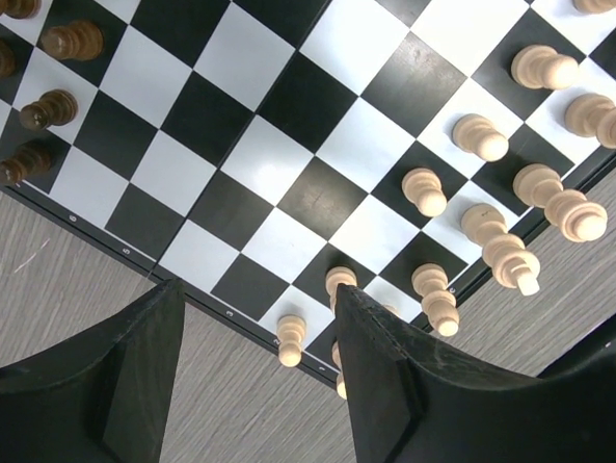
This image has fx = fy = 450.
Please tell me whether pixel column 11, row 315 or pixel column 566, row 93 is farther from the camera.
Pixel column 11, row 315.
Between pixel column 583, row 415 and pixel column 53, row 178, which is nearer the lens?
Pixel column 583, row 415.
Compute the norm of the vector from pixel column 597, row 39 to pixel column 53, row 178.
245 mm.
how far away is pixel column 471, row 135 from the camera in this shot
187 mm.
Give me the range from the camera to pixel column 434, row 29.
183 mm.
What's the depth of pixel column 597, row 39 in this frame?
185 mm.
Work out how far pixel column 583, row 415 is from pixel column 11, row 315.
315 mm.
